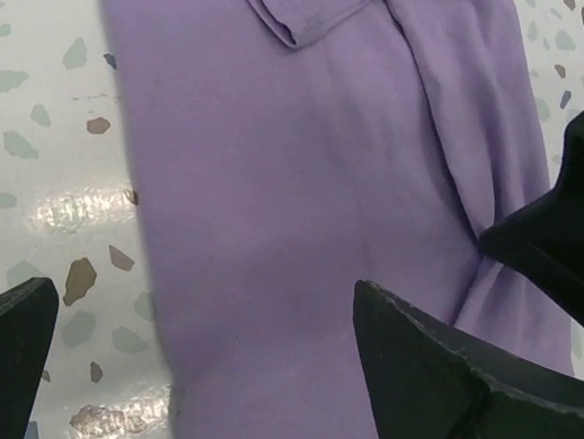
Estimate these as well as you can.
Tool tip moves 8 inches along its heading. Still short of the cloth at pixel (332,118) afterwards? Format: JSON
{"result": false}
